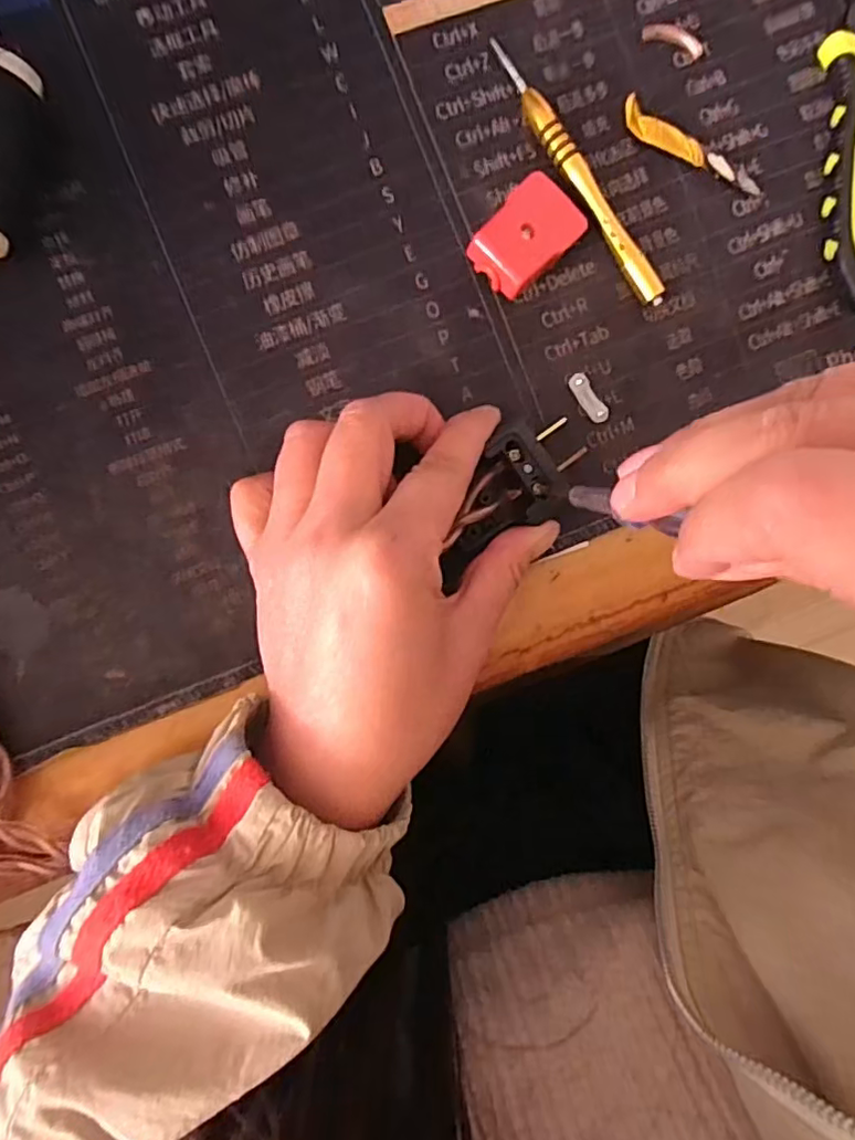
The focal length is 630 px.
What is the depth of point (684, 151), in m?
0.243
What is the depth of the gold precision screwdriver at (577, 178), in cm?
24.1
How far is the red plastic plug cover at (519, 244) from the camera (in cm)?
24.1
